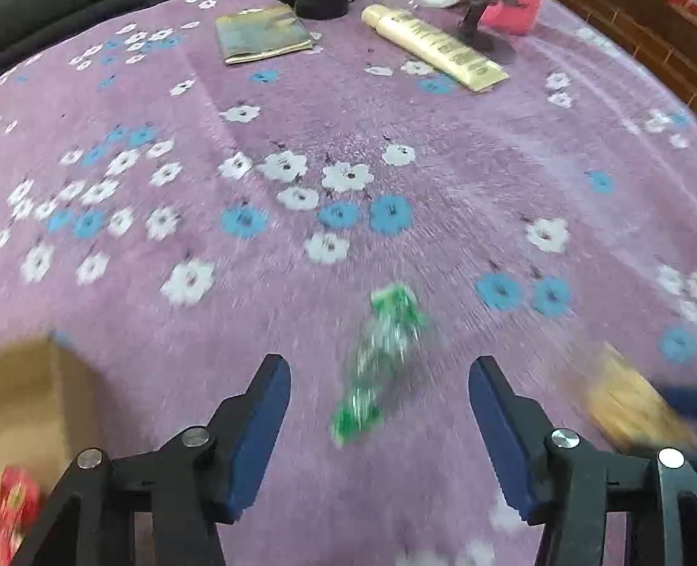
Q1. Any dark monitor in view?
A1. no

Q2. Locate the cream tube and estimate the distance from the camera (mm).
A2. (434, 49), 263 mm

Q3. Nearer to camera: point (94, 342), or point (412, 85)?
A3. Looks like point (94, 342).

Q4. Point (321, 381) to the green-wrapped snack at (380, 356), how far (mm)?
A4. Close to 27 mm.

